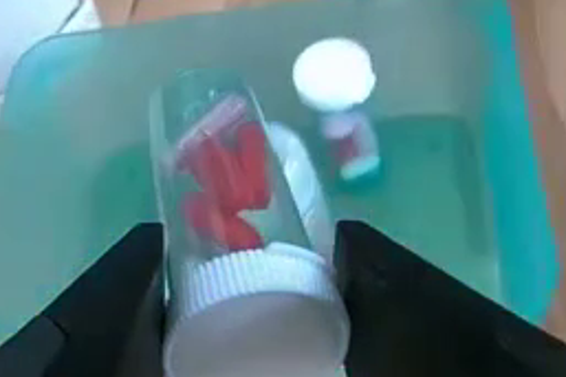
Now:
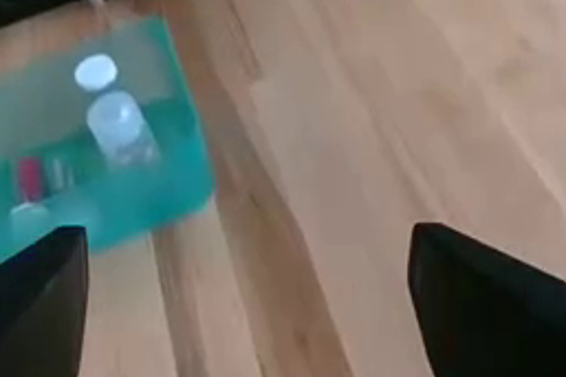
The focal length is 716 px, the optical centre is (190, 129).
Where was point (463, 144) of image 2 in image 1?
out of view
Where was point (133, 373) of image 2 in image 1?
out of view
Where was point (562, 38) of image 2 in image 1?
out of view
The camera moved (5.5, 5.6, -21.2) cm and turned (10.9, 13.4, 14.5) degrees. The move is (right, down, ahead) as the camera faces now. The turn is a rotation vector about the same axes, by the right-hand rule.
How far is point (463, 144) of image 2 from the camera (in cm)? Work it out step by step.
Match in image 1: out of view, so can't triangulate
Depth by eye ≈ 41.6 cm
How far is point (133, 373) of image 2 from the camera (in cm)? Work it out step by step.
Match in image 1: out of view, so can't triangulate
Depth by eye ≈ 38.4 cm
